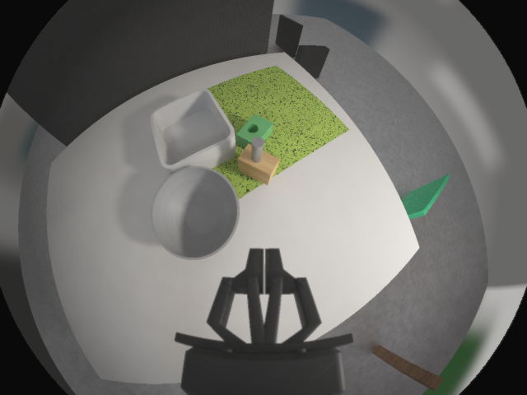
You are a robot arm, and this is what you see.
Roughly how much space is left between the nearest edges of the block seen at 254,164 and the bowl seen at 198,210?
4.3 cm.
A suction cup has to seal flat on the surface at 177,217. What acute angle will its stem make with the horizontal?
47°.
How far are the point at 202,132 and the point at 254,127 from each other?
12.0 cm.
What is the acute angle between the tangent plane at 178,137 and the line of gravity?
90°.
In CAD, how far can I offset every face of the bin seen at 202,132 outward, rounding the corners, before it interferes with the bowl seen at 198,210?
0.7 cm.
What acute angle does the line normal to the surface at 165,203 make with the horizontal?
32°.
